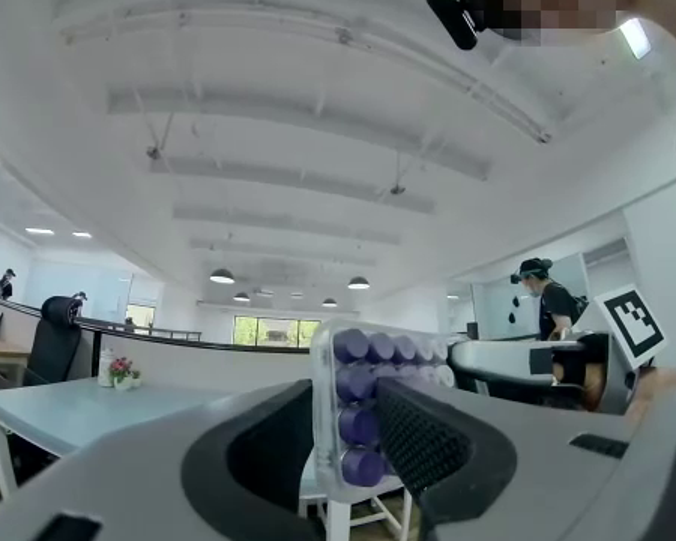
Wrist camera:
[request] the depth at pixel (343, 80)? Report lengths in m. Leave out the unit.
[reply] 2.06
[request] the depth at pixel (416, 292)? Report lengths in m. Leave out the unit.
[reply] 5.23
[request] the depth at pixel (221, 361)? Report lengths in m. Leave out the unit.
[reply] 1.12
[request] the depth at pixel (242, 389)? Report lengths in m. Leave out the unit.
[reply] 1.10
[request] the depth at pixel (491, 134)? Report lengths in m. Leave out the unit.
[reply] 2.49
